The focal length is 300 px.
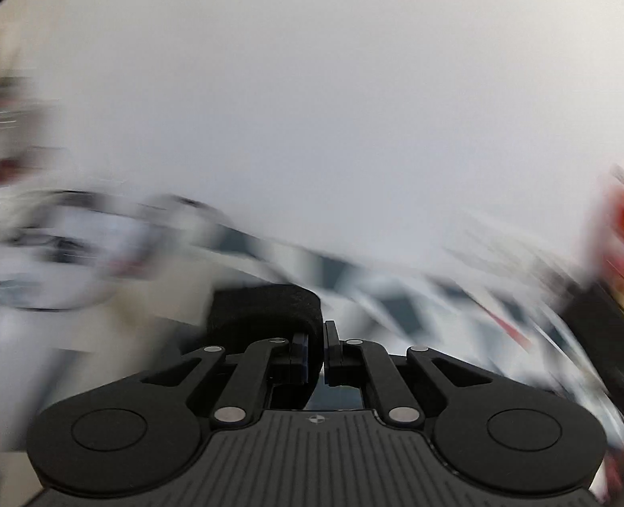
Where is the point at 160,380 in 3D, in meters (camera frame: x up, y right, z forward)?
(-0.036, -0.044, 0.072)

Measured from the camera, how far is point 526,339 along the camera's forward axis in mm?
488

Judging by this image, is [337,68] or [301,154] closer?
[337,68]

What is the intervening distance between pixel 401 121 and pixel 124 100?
0.512m

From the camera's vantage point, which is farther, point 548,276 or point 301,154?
point 548,276

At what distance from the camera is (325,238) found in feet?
1.881

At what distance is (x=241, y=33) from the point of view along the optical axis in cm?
38.4

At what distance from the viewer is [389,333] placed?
1.380 ft

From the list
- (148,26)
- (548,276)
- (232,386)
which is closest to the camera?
(232,386)

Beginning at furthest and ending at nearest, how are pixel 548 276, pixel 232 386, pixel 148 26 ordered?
pixel 548 276
pixel 148 26
pixel 232 386

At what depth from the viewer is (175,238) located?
474 mm

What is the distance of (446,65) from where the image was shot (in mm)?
403

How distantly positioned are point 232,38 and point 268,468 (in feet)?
1.770

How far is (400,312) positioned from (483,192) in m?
0.302

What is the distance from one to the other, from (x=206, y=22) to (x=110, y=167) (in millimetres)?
339

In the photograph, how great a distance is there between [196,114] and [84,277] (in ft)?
1.069

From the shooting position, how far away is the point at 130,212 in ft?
1.645

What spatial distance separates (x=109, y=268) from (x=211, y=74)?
0.353 m

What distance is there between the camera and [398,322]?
44.7 cm

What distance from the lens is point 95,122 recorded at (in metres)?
0.439

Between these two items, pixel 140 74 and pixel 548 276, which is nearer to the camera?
pixel 140 74

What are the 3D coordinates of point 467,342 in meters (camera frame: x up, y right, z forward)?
(-0.150, 0.263, 0.441)

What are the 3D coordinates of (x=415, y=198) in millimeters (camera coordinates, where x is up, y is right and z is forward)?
(103, 195, 533)
